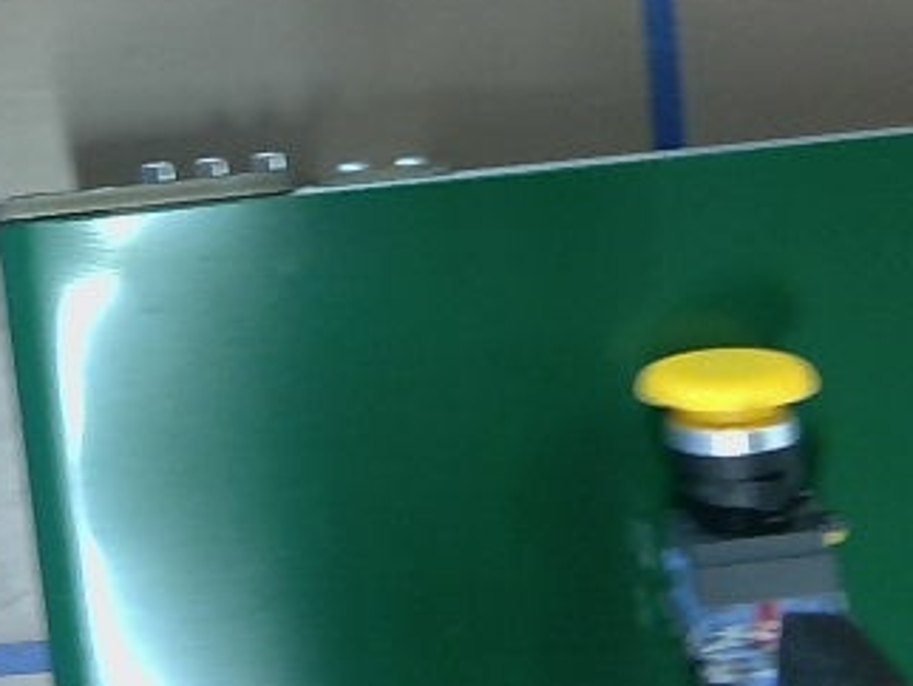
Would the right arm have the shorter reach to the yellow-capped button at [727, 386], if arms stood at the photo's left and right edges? Yes
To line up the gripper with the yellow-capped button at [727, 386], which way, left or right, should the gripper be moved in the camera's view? Right
